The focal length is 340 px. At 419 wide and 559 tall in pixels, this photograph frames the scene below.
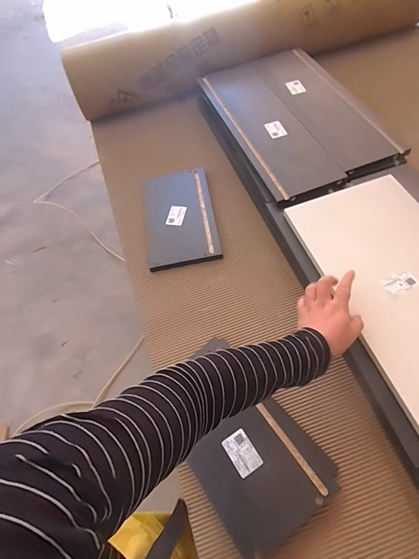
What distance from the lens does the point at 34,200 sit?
6.715ft

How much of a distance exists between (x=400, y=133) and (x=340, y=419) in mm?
964

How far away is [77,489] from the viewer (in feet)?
0.656

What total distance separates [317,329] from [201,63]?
91.5 centimetres

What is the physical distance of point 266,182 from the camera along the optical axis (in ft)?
2.493

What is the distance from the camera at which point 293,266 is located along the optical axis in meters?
0.748

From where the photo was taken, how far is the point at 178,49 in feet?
3.188

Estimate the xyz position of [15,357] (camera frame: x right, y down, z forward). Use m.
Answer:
(-0.895, 0.360, 1.558)

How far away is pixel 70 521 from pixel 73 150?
7.453ft

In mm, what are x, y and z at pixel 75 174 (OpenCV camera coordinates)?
(-830, -654, 2097)

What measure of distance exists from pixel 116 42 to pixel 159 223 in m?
0.493

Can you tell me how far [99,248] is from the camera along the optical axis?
5.950 ft

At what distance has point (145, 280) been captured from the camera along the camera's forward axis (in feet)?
2.545

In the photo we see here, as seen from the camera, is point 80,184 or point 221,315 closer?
point 221,315

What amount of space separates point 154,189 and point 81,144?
153.2 cm

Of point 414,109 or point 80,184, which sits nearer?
point 414,109

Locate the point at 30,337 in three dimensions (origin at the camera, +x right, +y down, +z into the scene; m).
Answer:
(-0.858, 0.277, 1.615)

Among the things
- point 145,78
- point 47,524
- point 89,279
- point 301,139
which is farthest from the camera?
point 89,279

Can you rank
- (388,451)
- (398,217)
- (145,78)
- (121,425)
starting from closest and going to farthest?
(121,425)
(388,451)
(398,217)
(145,78)

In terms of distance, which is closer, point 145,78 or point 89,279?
point 145,78

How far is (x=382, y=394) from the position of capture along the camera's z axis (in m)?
0.542

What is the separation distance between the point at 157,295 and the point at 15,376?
1173 mm

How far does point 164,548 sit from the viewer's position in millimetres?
504
